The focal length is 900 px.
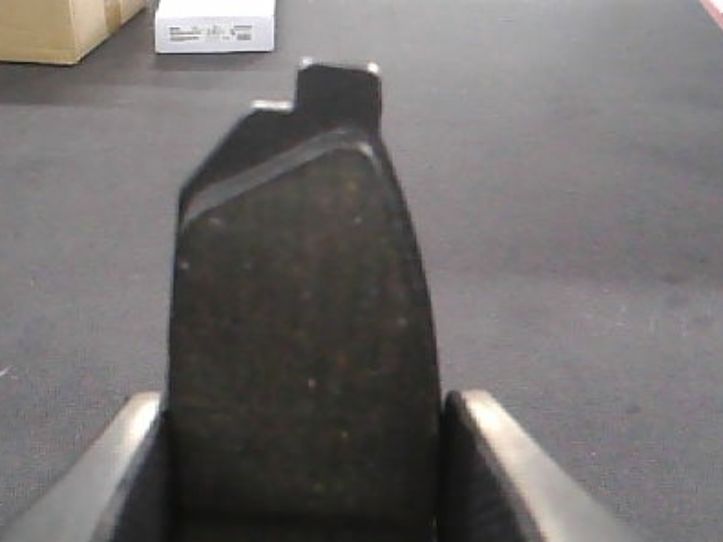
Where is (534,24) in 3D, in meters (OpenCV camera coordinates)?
(0.216, -0.310, 1.135)

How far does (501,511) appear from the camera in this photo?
0.317 ft

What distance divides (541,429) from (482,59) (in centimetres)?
61.8

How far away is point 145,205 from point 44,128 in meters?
0.199

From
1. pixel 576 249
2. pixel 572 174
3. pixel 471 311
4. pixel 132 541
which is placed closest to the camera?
pixel 132 541

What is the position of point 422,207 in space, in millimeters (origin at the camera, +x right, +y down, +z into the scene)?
(49, -52, 727)

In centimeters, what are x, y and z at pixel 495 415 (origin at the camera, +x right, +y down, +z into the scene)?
(1.6, 1.7, 11.0)

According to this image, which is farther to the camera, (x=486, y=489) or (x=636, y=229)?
(x=636, y=229)

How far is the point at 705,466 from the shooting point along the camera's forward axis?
1.611 ft

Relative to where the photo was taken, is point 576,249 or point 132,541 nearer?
point 132,541

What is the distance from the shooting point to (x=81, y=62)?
1003 mm

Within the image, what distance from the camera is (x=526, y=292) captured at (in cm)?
62.8

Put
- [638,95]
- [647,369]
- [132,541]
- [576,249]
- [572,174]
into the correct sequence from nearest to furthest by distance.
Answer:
[132,541] < [647,369] < [576,249] < [572,174] < [638,95]

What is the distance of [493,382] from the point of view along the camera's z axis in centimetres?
54.5

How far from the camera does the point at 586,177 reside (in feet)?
2.550

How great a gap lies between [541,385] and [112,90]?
60.0 centimetres

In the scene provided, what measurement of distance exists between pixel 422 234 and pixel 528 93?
333 millimetres

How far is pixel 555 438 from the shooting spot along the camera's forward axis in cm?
50.5

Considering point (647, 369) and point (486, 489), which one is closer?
point (486, 489)

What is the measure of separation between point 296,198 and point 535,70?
3.055ft

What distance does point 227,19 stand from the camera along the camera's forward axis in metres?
1.021

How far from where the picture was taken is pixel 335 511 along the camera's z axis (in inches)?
4.76
